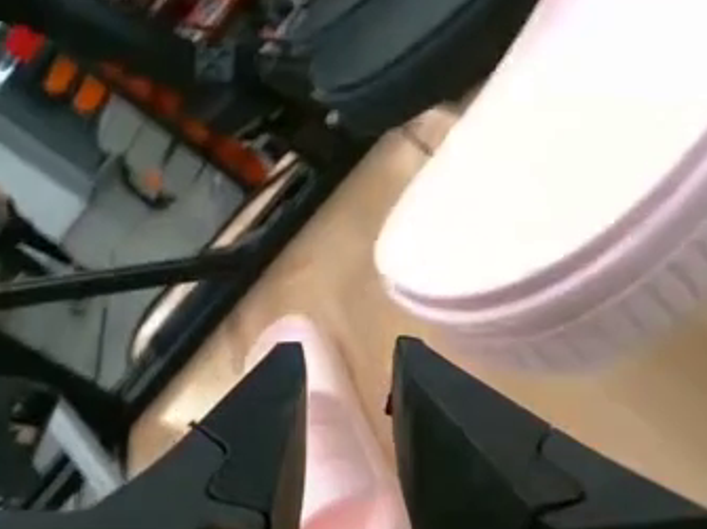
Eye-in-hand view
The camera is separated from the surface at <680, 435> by 28.7 cm.
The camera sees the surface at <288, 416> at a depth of 7.7 cm.
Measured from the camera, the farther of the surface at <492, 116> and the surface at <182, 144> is the surface at <182, 144>.
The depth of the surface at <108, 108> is 254.8 cm.
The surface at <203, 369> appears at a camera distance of 65.4 cm.
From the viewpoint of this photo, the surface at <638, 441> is 29.8 cm away.
